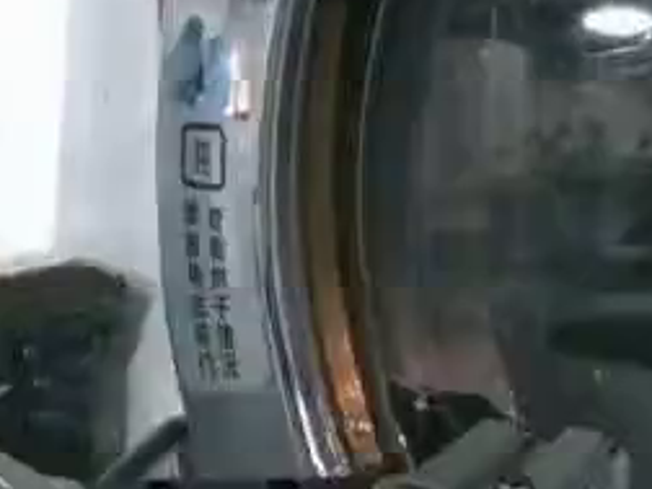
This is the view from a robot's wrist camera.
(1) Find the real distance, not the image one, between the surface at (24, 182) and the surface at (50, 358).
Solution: 0.53 meters
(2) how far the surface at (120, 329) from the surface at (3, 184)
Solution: 0.52 meters
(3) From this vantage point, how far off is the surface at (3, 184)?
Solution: 1.86 meters
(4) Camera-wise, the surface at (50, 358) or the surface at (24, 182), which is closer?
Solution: The surface at (50, 358)
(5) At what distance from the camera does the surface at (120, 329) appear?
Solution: 1.60 meters
